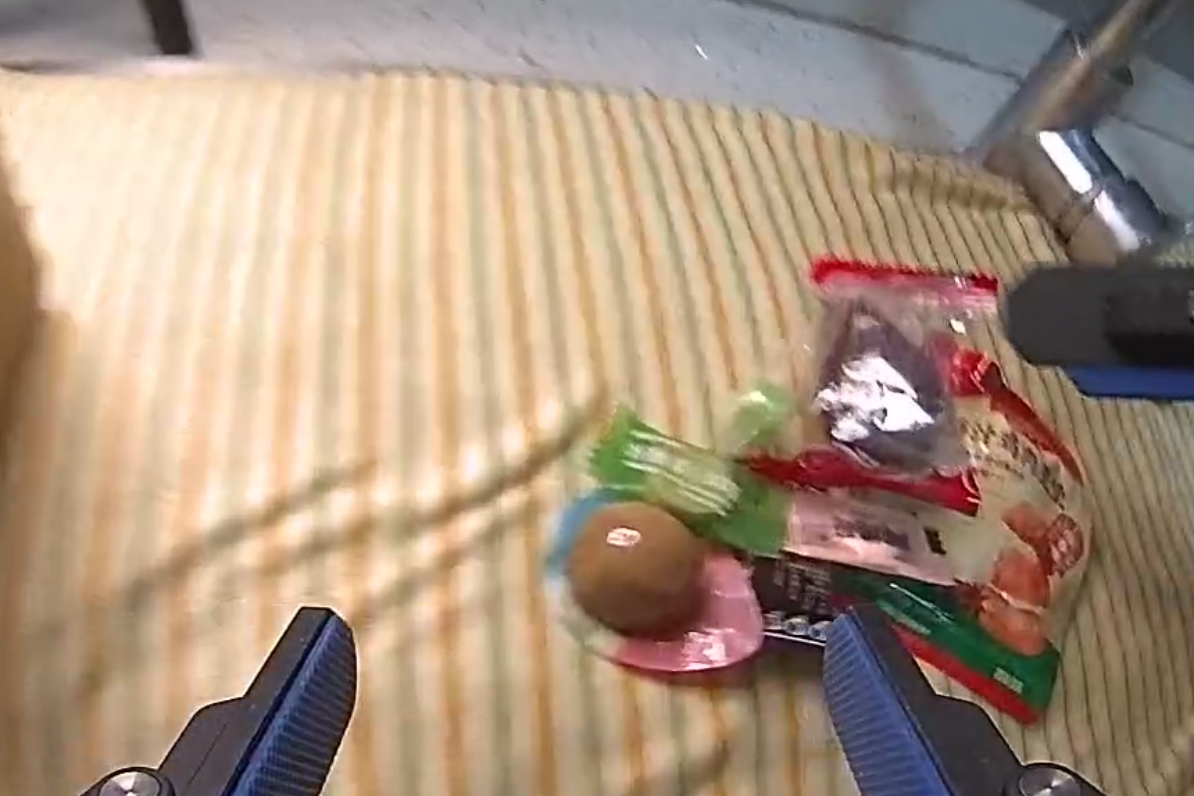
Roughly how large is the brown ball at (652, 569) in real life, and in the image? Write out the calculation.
True size ≈ 2.8 cm
Endpoints: (568, 569), (703, 569)
Size in pixels = 703 - 568 = 135 px
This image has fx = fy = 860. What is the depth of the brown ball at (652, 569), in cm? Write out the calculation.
Distance from the camera = focal length * true size / size in pixels = 860 * 2.8 / 135 = 17.8 cm
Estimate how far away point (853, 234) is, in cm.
26.8
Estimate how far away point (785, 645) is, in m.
0.183
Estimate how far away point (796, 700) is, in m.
0.179
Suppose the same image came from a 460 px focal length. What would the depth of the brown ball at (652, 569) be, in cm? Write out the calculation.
Distance from the camera = focal length * true size / size in pixels = 460 * 2.8 / 135 = 9.5 cm
